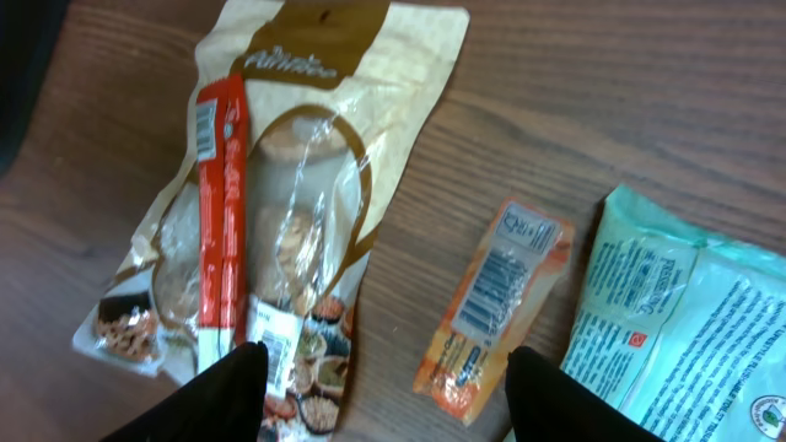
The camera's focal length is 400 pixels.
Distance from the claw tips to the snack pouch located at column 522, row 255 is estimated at ten centimetres.
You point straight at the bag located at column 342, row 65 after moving two centimetres to the left and six centimetres up.
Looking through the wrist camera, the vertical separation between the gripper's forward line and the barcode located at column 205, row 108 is four centimetres up.
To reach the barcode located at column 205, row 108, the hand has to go left.
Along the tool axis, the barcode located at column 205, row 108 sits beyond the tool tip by fourteen centimetres.
